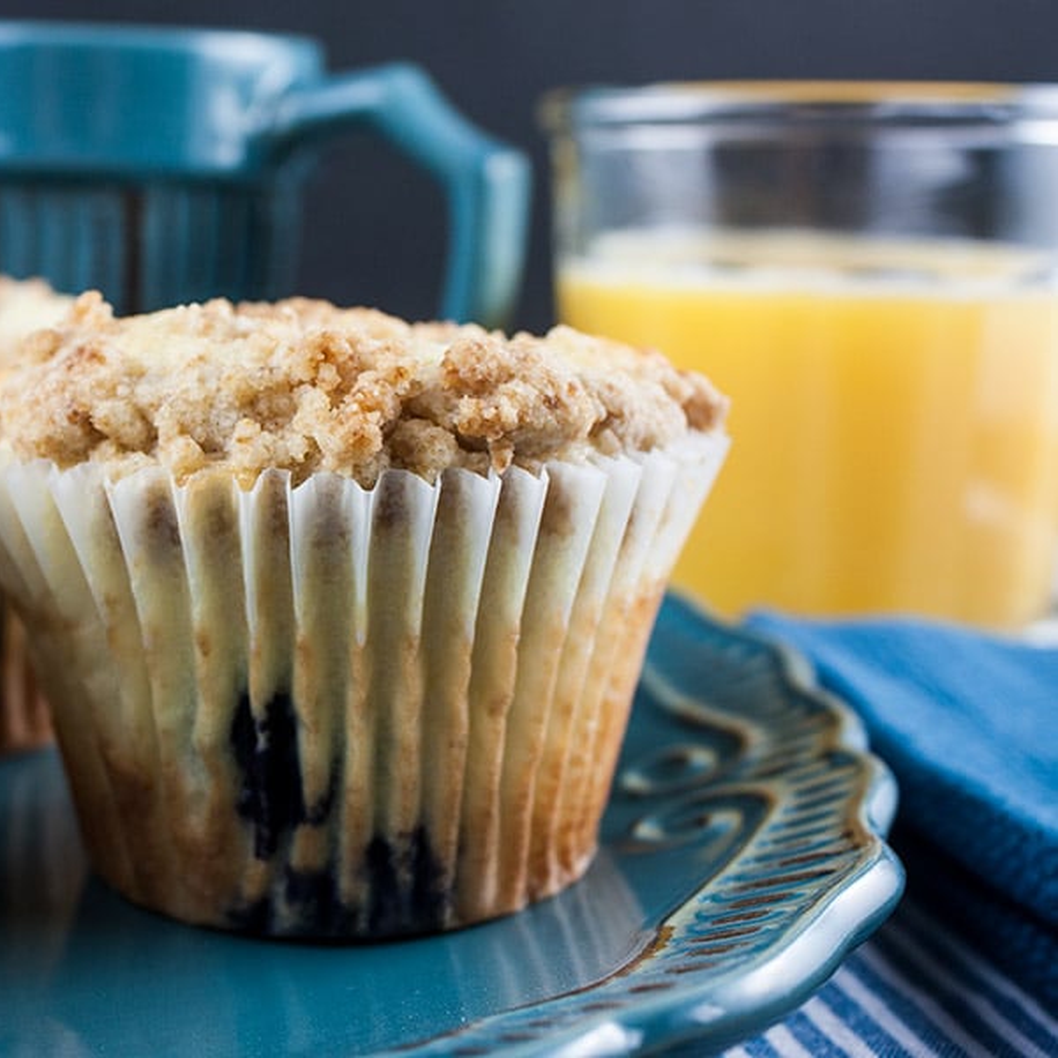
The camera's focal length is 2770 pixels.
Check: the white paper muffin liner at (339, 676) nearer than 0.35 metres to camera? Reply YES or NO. YES.
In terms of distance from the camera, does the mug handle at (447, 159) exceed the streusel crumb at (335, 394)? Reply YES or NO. YES.
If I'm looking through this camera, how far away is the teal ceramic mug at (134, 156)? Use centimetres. 42.4 centimetres.
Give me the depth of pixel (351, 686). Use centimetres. 27.8 centimetres.
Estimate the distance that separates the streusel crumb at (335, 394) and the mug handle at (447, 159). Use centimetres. 15.7 centimetres.
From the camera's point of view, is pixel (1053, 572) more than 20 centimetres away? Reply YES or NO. YES.
